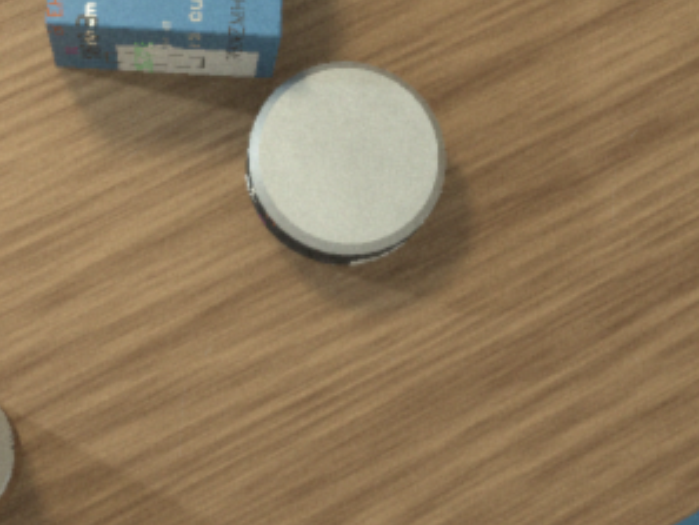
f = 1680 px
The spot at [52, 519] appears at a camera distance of 71 cm.
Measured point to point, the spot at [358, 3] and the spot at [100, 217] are 15 cm apart.
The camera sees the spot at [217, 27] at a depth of 69 cm.
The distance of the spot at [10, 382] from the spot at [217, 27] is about 17 cm.
